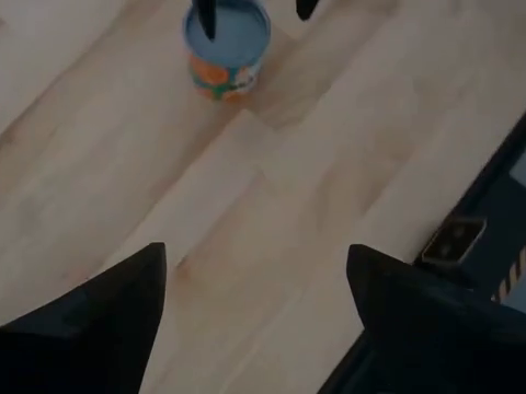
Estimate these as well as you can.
left or right from the gripper to the round-topped can at column 224, row 58 ... left
Vertical fingertip aim correction toward the round-topped can at column 224, row 58 (wrist cam) ... up
the round-topped can at column 224, row 58 forward offset from the gripper tips along the gripper's pointing direction (m) ... 0.177
